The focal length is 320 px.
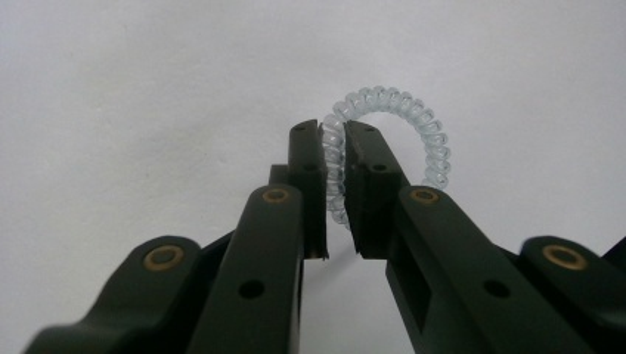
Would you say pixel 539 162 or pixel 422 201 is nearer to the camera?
pixel 422 201

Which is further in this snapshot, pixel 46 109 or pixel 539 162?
pixel 539 162

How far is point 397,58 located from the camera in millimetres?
178

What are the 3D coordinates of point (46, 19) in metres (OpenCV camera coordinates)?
(-0.135, -0.080, 0.162)

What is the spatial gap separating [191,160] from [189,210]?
27 millimetres

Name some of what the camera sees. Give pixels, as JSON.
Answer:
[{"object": "clear spiral hair tie", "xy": [414, 133]}]

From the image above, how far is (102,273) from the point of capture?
0.542 ft

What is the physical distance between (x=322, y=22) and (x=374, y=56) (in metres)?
0.034

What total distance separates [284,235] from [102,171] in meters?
0.143

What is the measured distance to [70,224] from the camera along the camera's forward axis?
164mm

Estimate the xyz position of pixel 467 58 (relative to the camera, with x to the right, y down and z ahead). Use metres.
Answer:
(0.089, -0.068, 0.182)

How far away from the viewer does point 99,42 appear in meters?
0.164

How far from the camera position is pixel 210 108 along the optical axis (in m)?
0.170

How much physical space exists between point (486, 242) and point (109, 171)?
0.174m

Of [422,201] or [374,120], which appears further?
[374,120]

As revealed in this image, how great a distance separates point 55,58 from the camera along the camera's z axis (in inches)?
6.39

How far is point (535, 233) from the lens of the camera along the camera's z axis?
19.0cm

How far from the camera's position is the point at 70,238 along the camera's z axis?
16.4 cm
